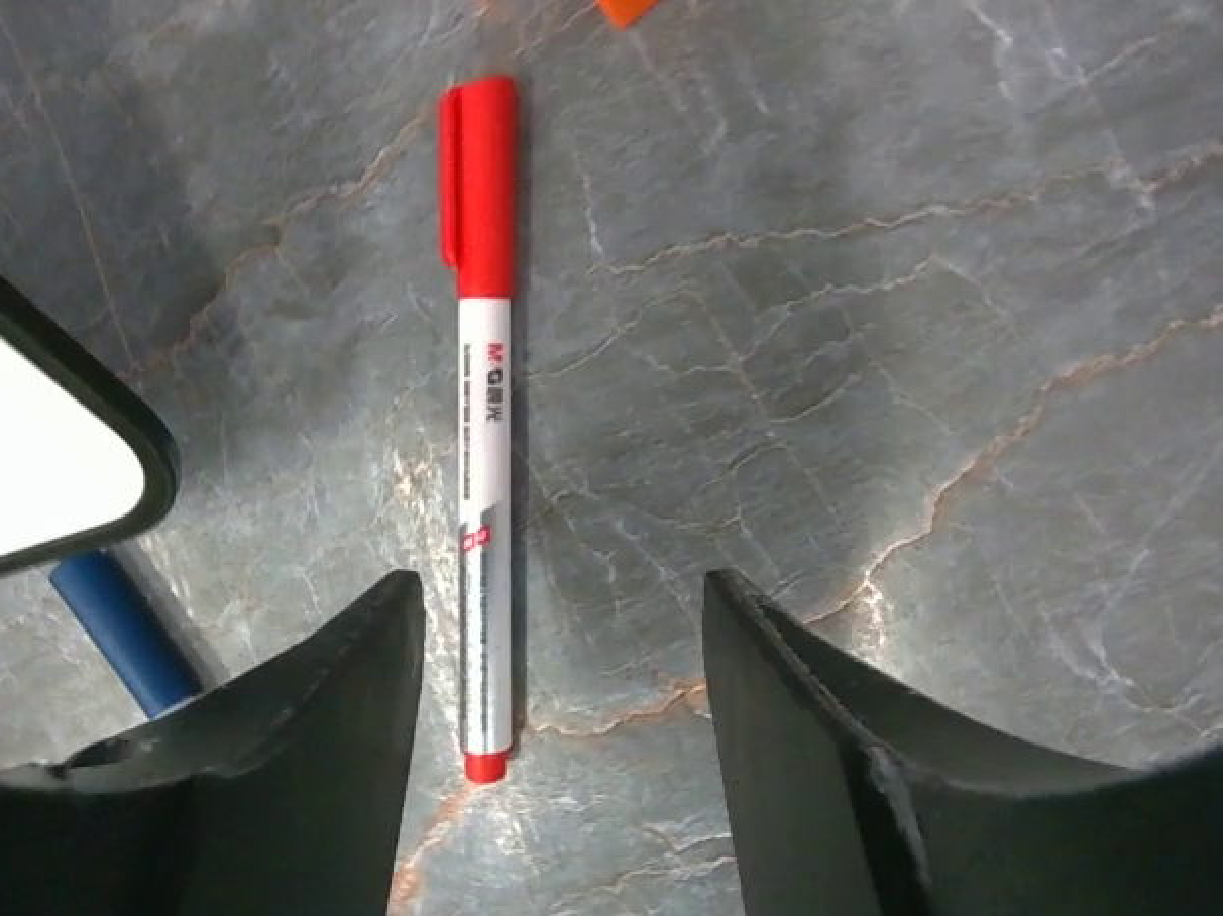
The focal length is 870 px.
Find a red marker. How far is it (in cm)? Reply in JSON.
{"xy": [479, 105], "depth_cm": 16.2}
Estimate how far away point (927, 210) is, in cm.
15.8
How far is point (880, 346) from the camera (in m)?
0.163
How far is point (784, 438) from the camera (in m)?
0.169
